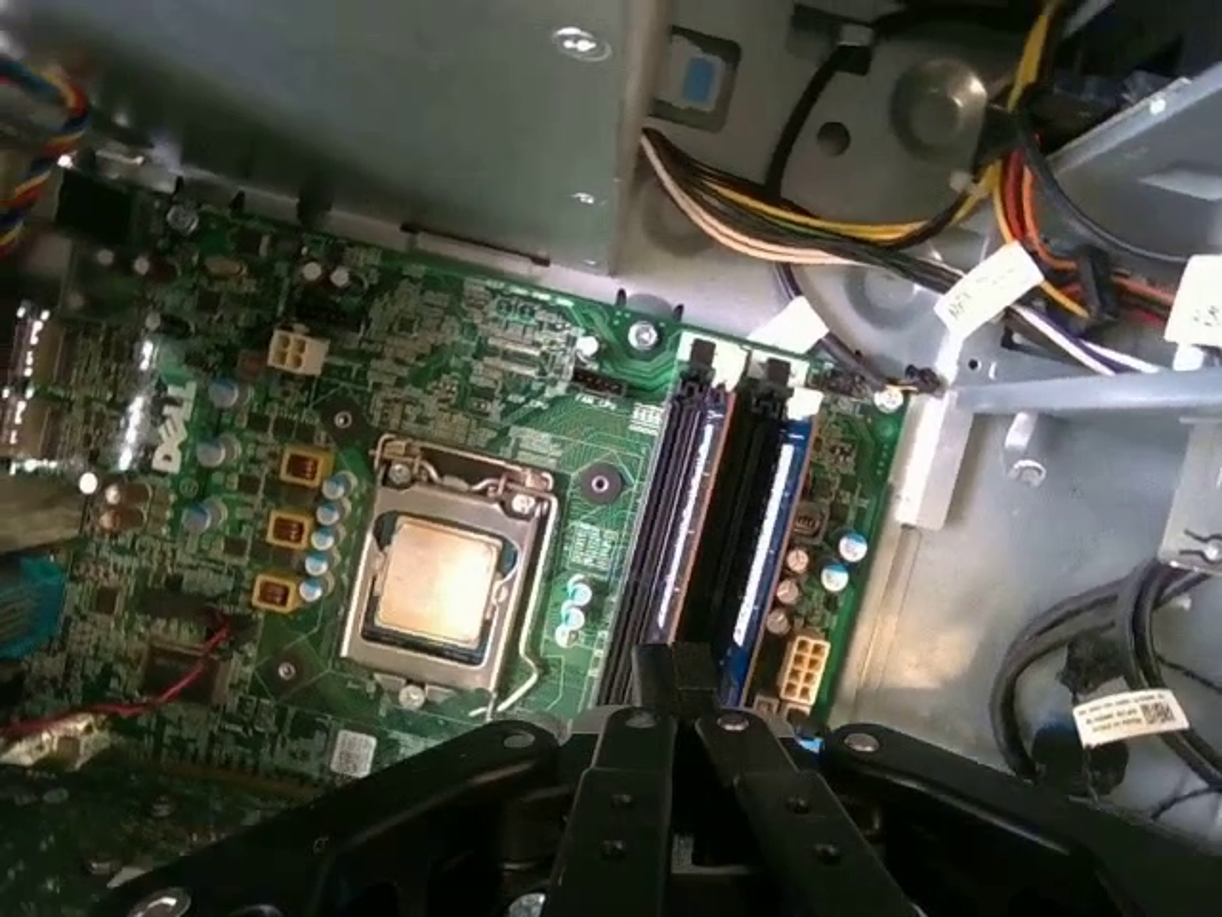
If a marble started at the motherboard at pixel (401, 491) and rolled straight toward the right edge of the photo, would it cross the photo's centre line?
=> Yes
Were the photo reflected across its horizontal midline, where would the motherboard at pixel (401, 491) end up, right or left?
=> Left
